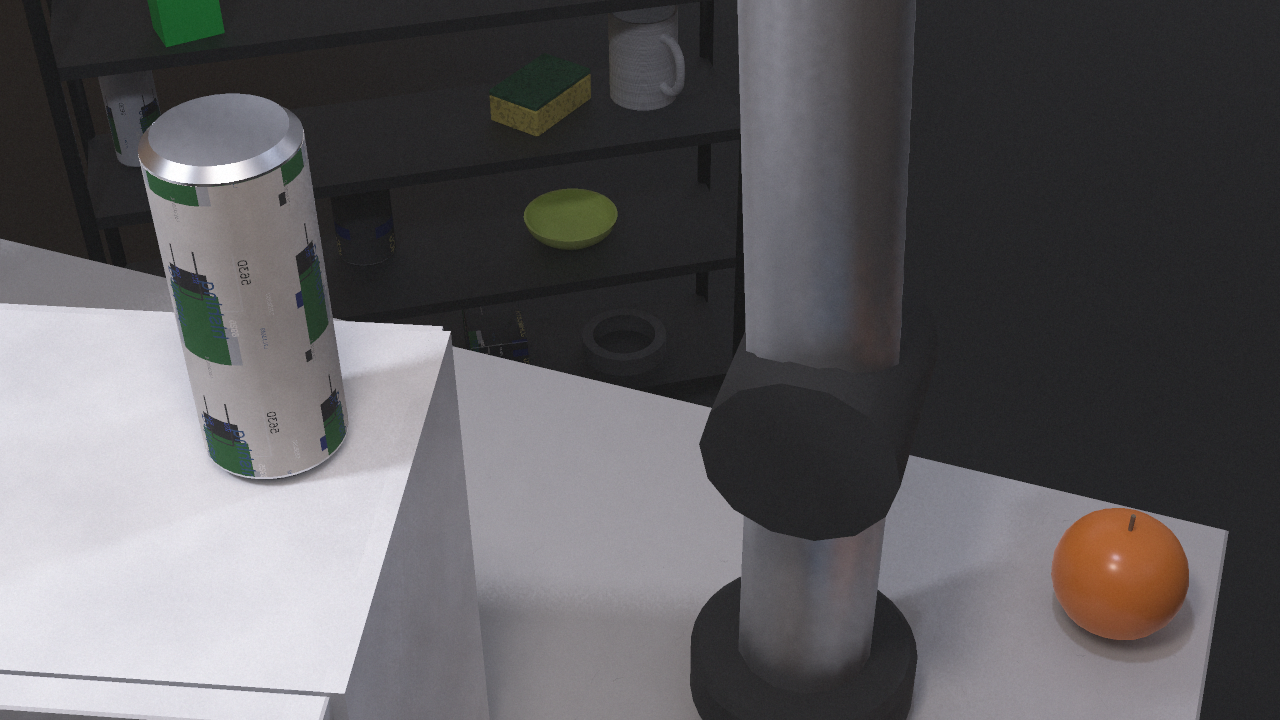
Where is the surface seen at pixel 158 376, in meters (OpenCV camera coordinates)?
(-0.188, 0.006, 0.663)

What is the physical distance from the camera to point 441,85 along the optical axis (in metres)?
2.614

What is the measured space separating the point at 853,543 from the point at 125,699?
1.177 ft

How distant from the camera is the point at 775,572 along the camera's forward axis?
799mm

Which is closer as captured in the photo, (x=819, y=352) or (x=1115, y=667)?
(x=819, y=352)

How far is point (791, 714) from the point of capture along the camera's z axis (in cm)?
83.3

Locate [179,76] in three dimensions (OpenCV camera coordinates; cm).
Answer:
(-71.6, -44.1, 264.2)

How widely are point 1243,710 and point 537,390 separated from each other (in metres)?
0.932

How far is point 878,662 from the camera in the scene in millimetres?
858

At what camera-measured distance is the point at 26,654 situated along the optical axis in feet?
1.814

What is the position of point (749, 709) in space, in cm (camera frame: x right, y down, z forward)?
(5.4, 17.2, 83.6)

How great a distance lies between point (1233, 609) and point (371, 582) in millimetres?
1393

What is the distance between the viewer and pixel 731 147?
2468 mm

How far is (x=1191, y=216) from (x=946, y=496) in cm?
146.4

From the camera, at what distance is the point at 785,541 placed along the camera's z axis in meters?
0.782

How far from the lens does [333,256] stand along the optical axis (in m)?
1.947

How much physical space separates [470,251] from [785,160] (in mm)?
1321

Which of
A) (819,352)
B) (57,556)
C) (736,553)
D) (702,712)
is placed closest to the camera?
(57,556)

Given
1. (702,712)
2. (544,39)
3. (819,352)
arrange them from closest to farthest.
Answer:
(819,352), (702,712), (544,39)

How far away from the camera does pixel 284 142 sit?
54.4 cm

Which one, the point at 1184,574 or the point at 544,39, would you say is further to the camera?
the point at 544,39

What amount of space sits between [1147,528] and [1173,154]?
1677 mm
